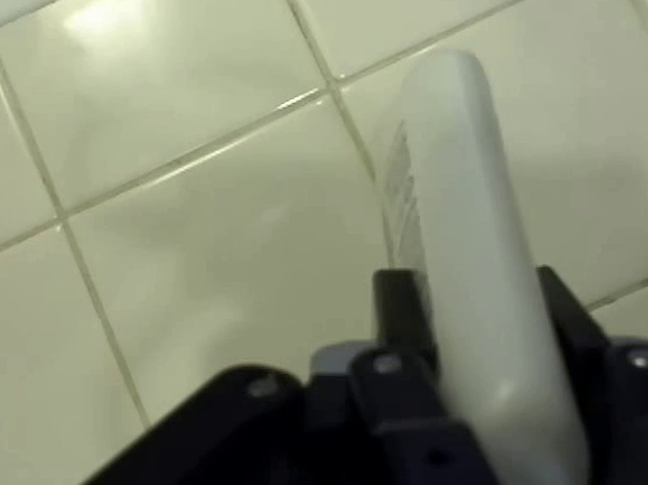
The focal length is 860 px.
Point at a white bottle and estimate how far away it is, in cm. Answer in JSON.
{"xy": [455, 237], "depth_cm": 15.4}
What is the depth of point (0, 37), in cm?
34.1
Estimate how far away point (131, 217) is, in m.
0.32
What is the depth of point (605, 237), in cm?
29.7
